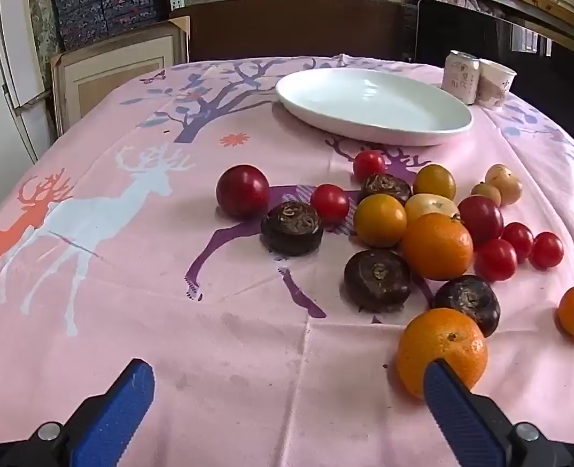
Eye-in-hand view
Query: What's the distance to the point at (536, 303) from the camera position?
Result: 18.3 centimeters
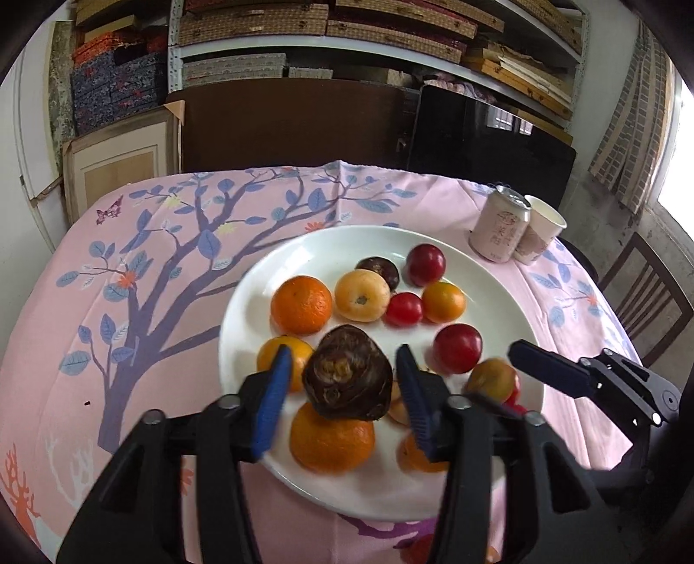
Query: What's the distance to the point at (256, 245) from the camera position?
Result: 27.7 centimeters
